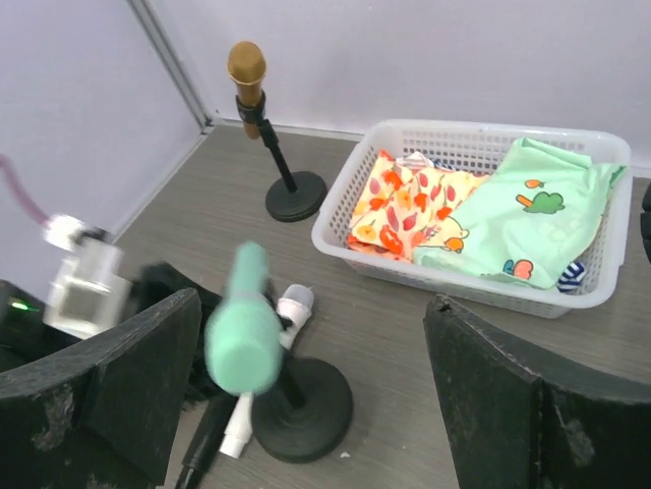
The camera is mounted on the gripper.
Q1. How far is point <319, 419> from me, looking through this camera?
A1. around 18.3 in

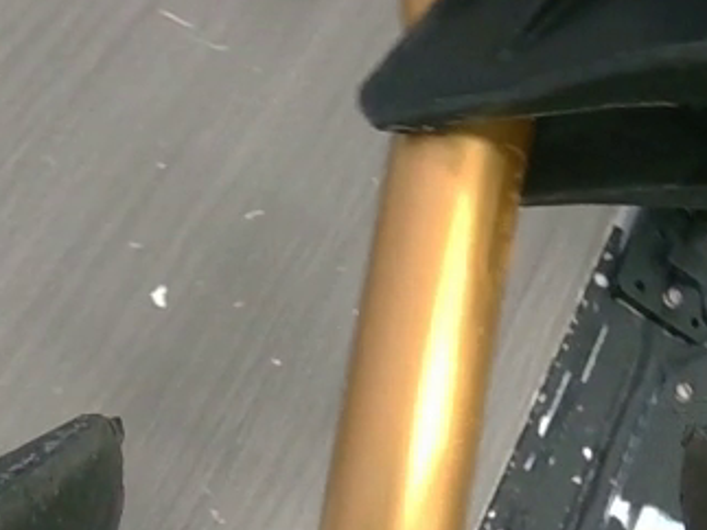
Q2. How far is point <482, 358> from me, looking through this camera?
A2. around 8.3 in

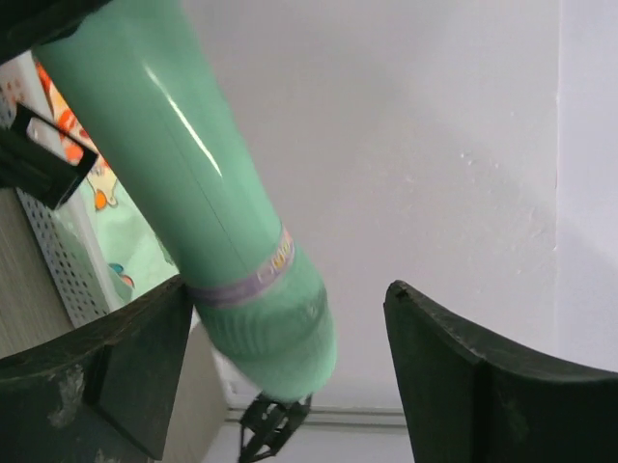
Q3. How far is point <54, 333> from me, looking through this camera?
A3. around 17.0 in

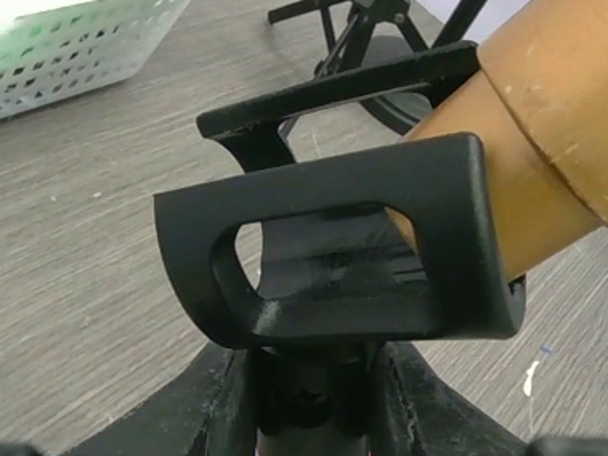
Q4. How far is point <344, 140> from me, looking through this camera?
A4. around 18.5 in

